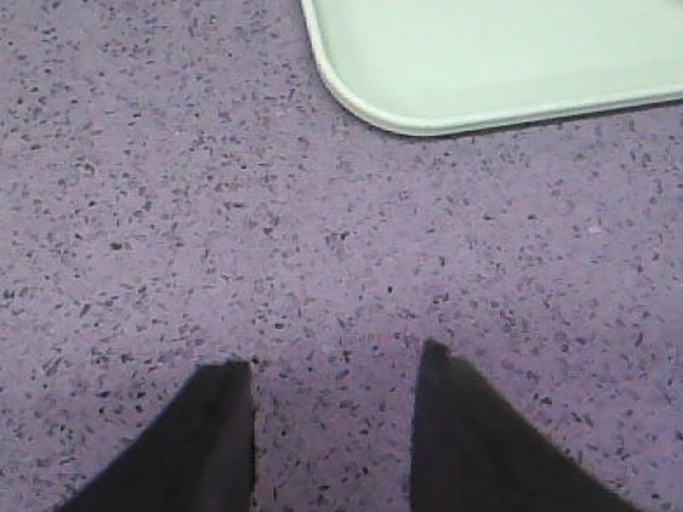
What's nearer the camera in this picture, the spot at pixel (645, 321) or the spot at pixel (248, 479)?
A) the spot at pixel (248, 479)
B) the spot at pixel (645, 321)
A)
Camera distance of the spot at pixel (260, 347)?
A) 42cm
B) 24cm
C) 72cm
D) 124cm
B)
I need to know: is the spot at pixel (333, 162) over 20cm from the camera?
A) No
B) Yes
B)
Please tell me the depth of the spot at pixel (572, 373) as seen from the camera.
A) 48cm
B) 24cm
B)
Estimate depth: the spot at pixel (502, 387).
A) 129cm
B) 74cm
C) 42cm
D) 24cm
D)
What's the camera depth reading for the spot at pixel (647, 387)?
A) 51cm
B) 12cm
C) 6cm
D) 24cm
D)
